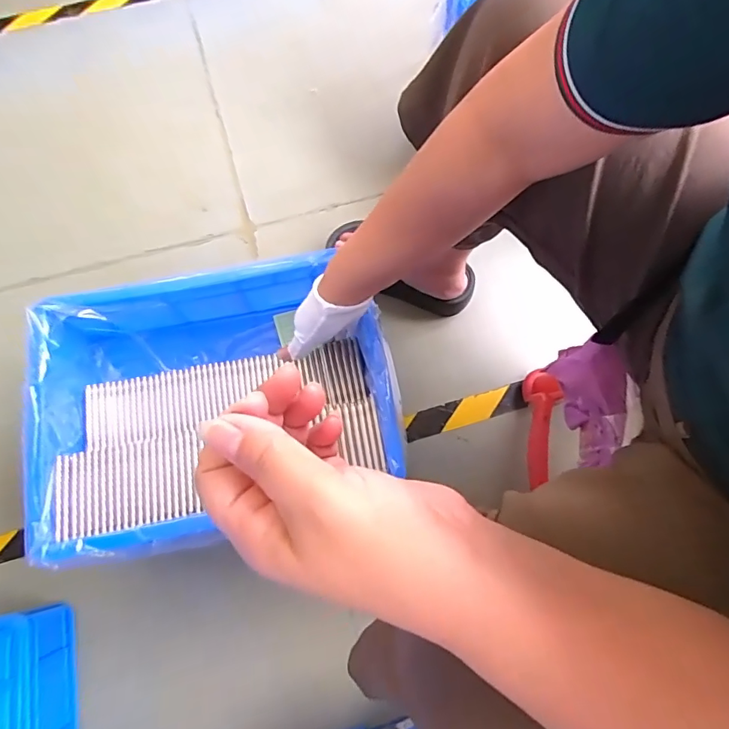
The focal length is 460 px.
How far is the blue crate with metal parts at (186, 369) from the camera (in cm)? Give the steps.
Edge pixels: (21, 452), (399, 386)
Physical span ≈ 47.7 cm
Span in the image = √((399 − 21)² + (452 − 386)²) = 384 px
Distance = focal length × physical span / span in the image = 460 × 47.7 / 384 = 57.1 cm
